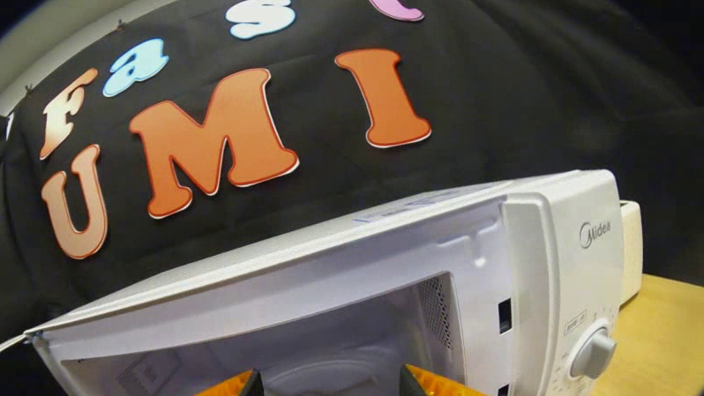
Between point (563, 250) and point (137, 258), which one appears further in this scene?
point (137, 258)

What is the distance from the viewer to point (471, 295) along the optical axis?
0.120 meters

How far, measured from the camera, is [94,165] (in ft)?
1.672

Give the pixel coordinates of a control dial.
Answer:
[591,354]

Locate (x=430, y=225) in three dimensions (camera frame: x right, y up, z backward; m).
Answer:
(0.033, -0.012, -0.117)

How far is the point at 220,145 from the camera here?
553 mm

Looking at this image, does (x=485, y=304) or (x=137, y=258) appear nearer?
(x=485, y=304)

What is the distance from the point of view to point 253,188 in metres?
0.553

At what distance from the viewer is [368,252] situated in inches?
4.39

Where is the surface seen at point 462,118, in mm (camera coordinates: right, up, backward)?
(268, 227, -631)

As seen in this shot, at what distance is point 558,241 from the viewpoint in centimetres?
9.9

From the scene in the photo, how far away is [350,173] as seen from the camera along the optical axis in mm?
579

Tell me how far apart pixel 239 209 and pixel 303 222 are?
13.6 centimetres

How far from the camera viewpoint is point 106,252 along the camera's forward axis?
49.2 centimetres

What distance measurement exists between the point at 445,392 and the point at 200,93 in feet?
2.384

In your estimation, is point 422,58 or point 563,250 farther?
point 422,58

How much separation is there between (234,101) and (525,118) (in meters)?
0.741

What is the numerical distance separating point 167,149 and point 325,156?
1.185ft

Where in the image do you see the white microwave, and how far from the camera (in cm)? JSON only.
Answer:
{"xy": [553, 277], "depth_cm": 9.8}
